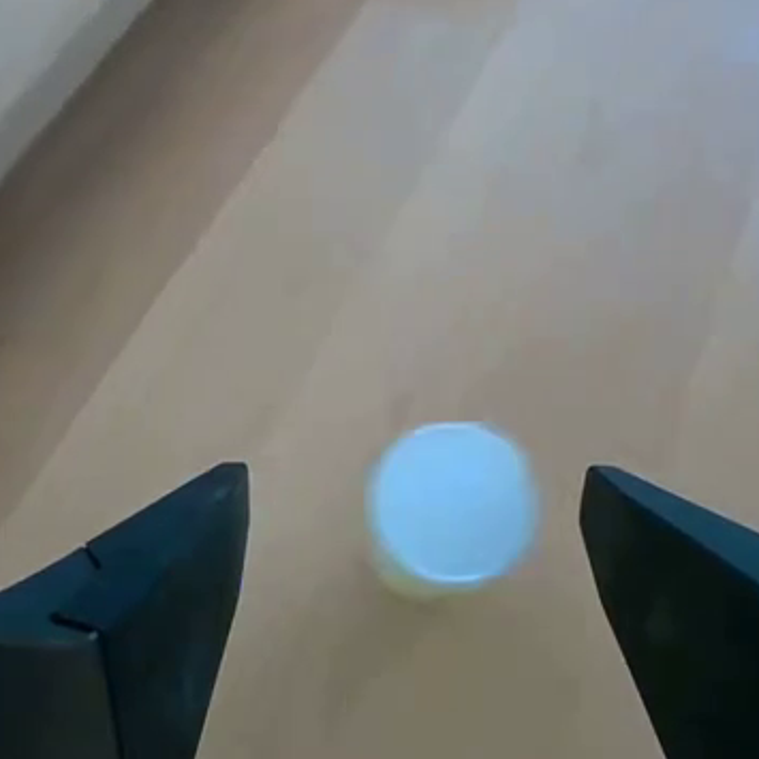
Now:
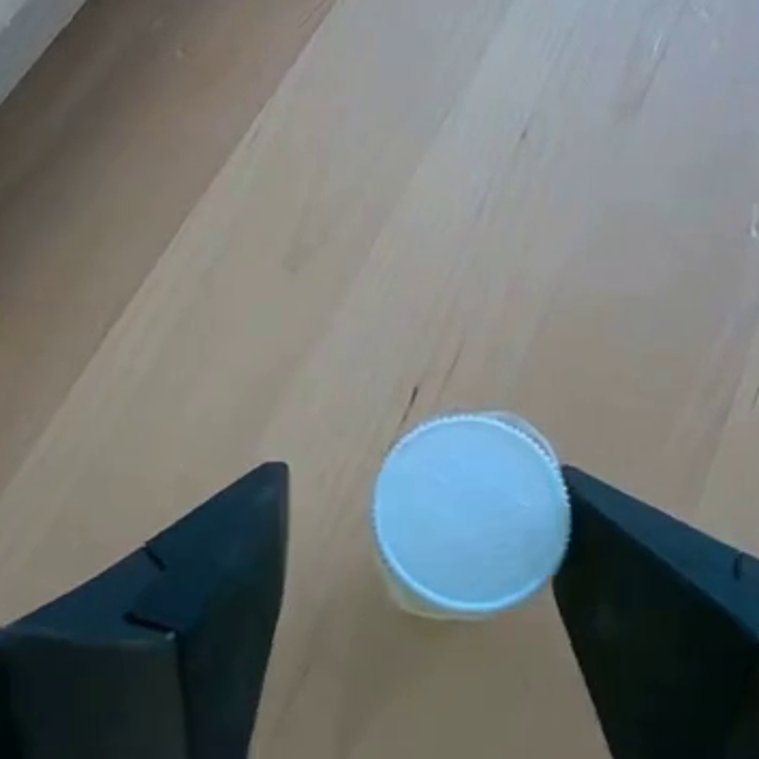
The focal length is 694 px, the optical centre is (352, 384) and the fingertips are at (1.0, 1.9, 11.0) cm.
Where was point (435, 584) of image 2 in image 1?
[430, 564]
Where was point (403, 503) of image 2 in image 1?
[401, 498]
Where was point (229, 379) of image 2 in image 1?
[234, 388]
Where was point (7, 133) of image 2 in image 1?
[35, 160]
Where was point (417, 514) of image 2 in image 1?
[415, 507]
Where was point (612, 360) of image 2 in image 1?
[584, 370]
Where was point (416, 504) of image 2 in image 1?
[414, 498]
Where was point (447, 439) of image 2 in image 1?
[435, 442]
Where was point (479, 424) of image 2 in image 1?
[467, 426]
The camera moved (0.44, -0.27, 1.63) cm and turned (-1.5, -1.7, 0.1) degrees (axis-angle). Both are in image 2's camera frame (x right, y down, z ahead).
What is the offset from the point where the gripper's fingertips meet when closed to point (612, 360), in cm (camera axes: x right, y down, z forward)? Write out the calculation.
In image 1: (584, 370)
Lens distortion: small
Without the rotation = (584, 370) rotated by (1.5, 1.7, -0.1) degrees = (607, 351)
Parallax in y = 351 - 360 = -9 px, too small to triangulate
Estimated depth ≈ 16.3 cm
Right of the camera = (x - centre x) × depth / focal length = (612 - 352) × 16.3 / 694 = 6.1 cm
Down from the camera = (y - centre y) × depth / focal length = (360 - 384) × 16.3 / 694 = -0.6 cm
Offset = (right, down, depth) - fingertips = (6.1, -0.6, 16.3) - (1.0, 1.9, 11.0) = (5.1, -2.5, 5.3) cm
Would the fingertips close on that exact spot? no
